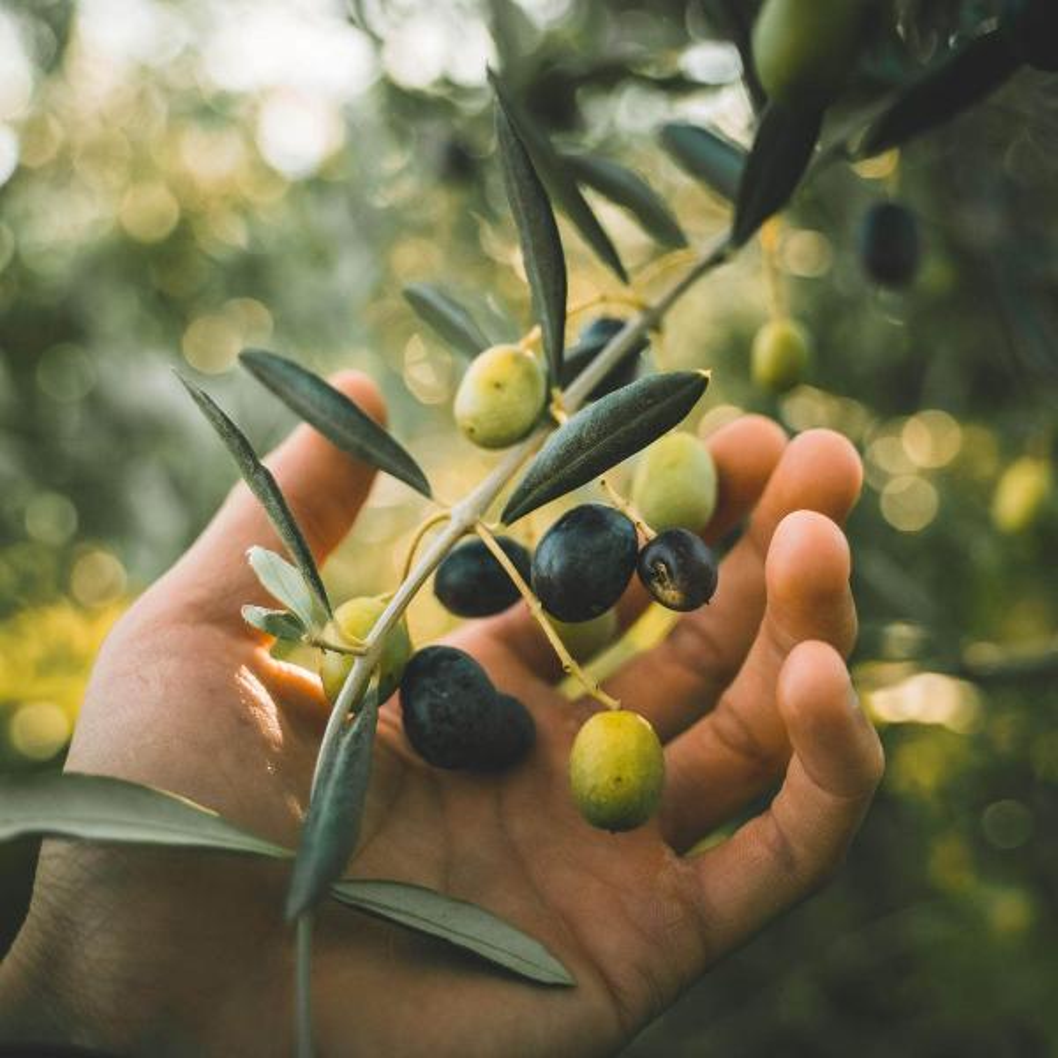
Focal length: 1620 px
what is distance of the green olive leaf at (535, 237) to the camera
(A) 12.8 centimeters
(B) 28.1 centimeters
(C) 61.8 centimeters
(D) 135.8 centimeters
B
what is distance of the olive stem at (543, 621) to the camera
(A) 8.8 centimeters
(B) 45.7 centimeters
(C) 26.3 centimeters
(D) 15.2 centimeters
C
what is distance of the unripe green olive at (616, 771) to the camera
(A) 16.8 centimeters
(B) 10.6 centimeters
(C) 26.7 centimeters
C
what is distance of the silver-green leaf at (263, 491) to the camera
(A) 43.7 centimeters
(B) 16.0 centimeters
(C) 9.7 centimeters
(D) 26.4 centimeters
D
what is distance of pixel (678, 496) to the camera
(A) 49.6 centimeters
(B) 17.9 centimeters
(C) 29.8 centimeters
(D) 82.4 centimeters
C
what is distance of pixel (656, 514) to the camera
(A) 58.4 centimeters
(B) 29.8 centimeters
B
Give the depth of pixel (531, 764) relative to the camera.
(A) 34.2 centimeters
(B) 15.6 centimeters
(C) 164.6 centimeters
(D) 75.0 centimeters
A
